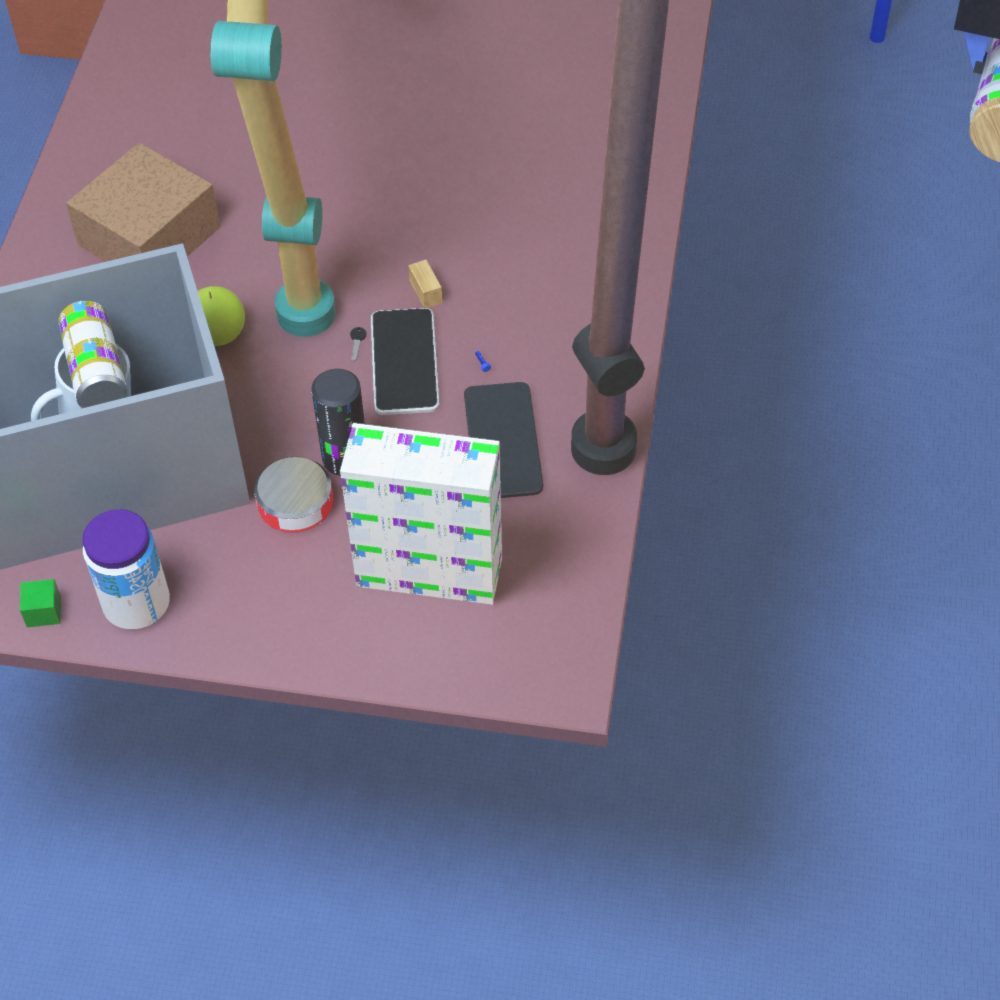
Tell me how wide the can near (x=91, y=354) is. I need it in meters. 0.05
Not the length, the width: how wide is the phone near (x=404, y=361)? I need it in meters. 0.07
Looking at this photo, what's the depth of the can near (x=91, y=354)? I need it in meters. 1.97
